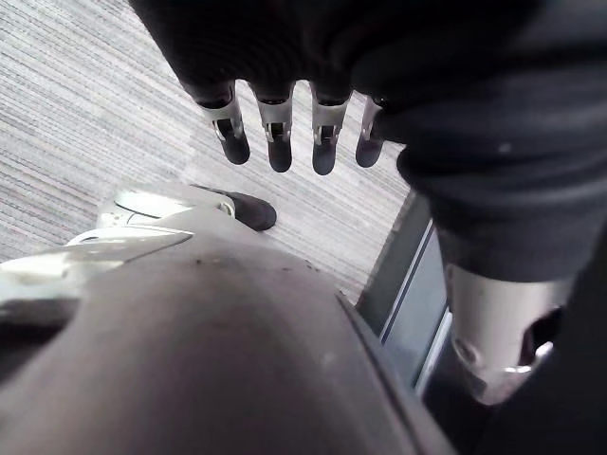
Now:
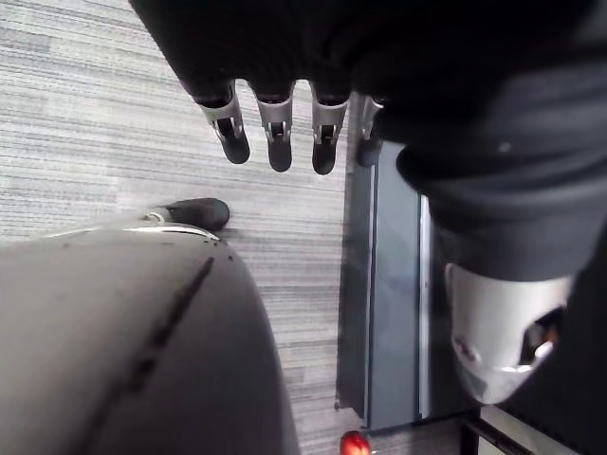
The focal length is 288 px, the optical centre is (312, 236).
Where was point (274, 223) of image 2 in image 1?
[310, 247]
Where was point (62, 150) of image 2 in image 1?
[160, 106]
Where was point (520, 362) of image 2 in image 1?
on the gripper
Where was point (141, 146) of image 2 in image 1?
hidden
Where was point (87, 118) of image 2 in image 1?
hidden
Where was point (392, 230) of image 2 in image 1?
[415, 302]
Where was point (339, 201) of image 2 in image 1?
[375, 252]
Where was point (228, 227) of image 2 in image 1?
[268, 233]
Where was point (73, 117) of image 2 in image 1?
hidden
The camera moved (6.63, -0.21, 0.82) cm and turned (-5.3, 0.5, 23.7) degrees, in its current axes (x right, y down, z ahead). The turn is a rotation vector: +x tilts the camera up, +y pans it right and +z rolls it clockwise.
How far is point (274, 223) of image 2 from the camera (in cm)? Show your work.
In image 1: (310, 247)
Lens distortion: small
Corrected for the turn = (310, 247) rotated by (5.3, -0.5, -23.7) degrees = (307, 221)
Parallax in x = 307 − 274 = 33 px
Pixels from centre = 307 − 312 = -5 px
Depth = (focal length × move right − pixels from centre × move ahead) / parallax = (288 × 6.63 − (-5) × 0.82) / 33 = (1909.44 − (-4.1)) / 33 = 1913.54 / 33 = 58.0 cm
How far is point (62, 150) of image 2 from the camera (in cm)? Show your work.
In image 1: (160, 106)
Lens distortion: small
Corrected for the turn = (160, 106) rotated by (5.3, -0.5, -23.7) degrees = (105, 150)
Parallax in x = 105 − 62 = 43 px
Pixels from centre = 105 − 312 = -207 px
Depth = (focal length × move right − pixels from centre × move ahead) / parallax = (288 × 6.63 − (-207) × 0.82) / 43 = (1909.44 − (-169.74)) / 43 = 2079.18 / 43 = 48.4 cm
